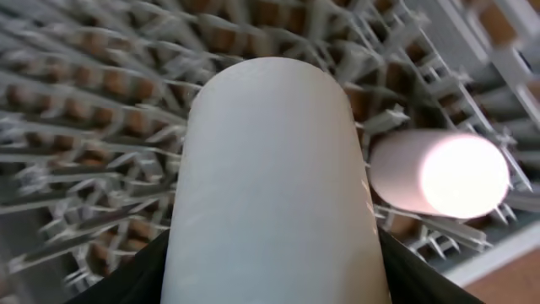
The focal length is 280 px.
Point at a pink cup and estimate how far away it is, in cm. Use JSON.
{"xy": [439, 172], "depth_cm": 17.7}
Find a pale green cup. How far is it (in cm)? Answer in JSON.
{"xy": [270, 176], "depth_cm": 7.0}
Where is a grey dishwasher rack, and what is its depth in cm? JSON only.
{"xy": [84, 127], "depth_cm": 30.7}
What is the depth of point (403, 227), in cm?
27.9
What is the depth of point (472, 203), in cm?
17.5
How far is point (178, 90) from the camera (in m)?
0.30
